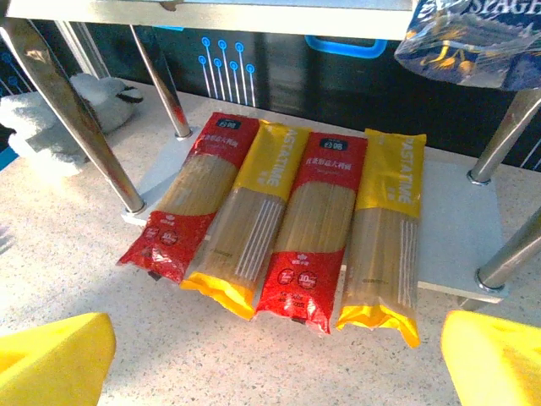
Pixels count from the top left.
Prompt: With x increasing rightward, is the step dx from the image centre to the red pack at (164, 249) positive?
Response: no

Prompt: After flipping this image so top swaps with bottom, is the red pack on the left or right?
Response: left

